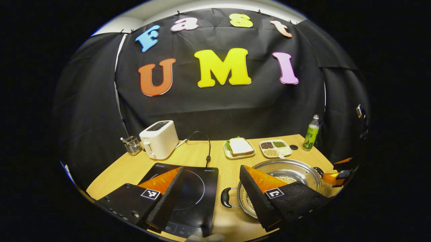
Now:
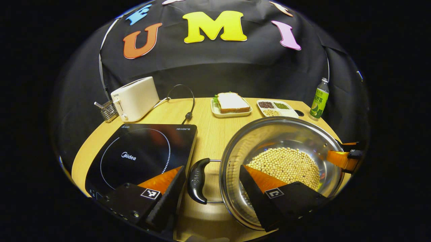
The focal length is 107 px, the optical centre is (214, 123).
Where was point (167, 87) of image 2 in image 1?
[185, 129]
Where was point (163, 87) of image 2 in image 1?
[181, 129]
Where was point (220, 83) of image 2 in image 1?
[230, 127]
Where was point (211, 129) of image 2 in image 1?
[226, 168]
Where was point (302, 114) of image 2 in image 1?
[296, 147]
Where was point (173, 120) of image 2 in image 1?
[196, 161]
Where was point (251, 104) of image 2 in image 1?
[255, 146]
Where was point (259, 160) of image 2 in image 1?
hidden
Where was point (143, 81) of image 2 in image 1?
[167, 126]
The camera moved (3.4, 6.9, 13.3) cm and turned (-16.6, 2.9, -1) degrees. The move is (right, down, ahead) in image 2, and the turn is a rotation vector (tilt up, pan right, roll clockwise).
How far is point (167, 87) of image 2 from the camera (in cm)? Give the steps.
In image 1: (185, 129)
Lens distortion: too large to triangulate
Estimated depth ≈ 54.8 cm
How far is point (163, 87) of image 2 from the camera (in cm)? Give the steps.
In image 1: (181, 129)
Lens distortion: too large to triangulate
Estimated depth ≈ 54.7 cm
